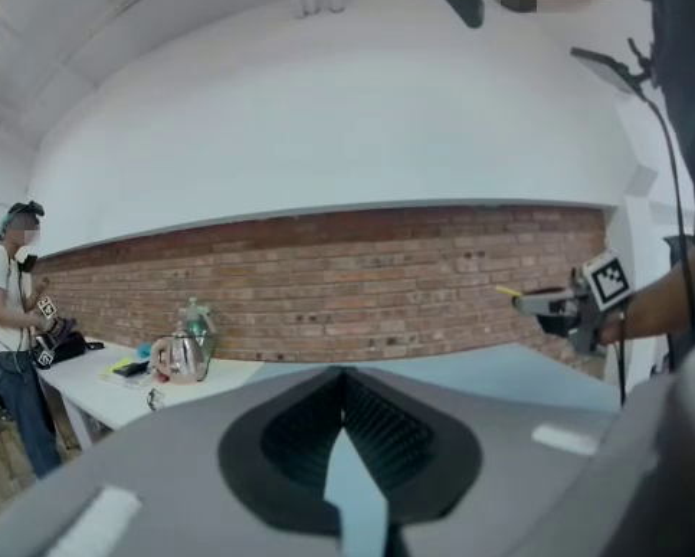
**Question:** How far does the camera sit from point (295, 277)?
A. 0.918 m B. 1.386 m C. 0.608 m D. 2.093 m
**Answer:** A

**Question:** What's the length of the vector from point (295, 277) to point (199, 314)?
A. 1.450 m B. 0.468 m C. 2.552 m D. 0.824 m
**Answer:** B

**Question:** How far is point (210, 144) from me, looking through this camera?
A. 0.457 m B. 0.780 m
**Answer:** B

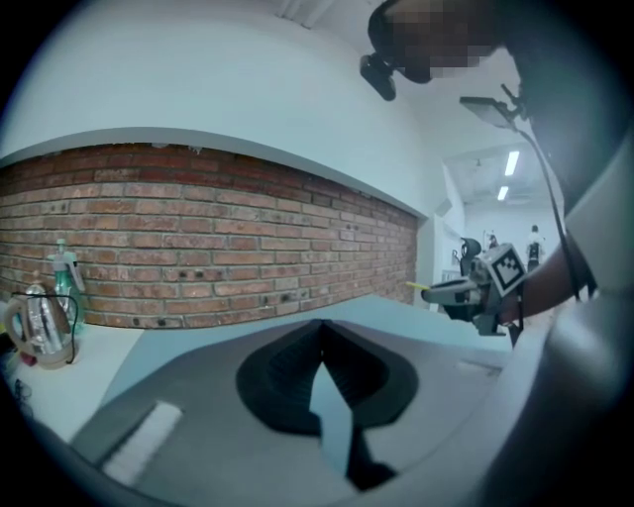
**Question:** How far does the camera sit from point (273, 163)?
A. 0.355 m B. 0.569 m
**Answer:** B

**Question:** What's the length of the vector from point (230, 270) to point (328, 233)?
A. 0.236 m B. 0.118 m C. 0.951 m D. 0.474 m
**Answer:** D

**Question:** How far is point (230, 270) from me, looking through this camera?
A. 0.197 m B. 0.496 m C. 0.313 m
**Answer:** B

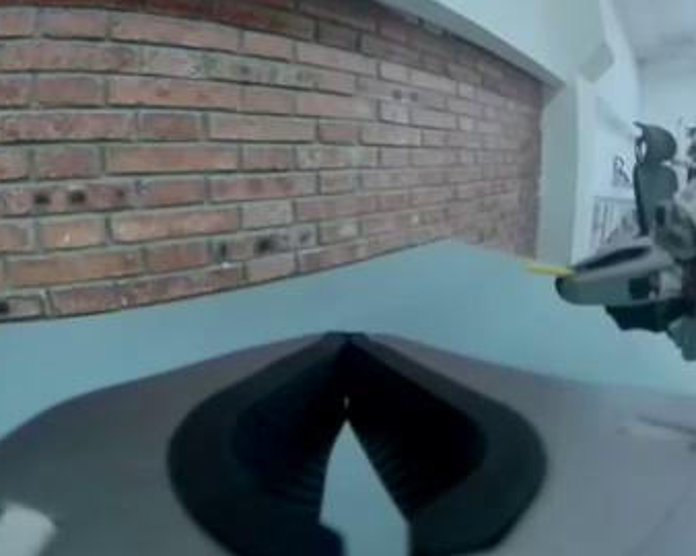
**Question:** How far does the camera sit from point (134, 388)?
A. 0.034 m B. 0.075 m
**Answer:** B

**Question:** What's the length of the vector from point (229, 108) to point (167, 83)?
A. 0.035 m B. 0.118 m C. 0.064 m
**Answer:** B

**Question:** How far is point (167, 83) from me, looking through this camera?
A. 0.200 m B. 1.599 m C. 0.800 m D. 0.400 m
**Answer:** D

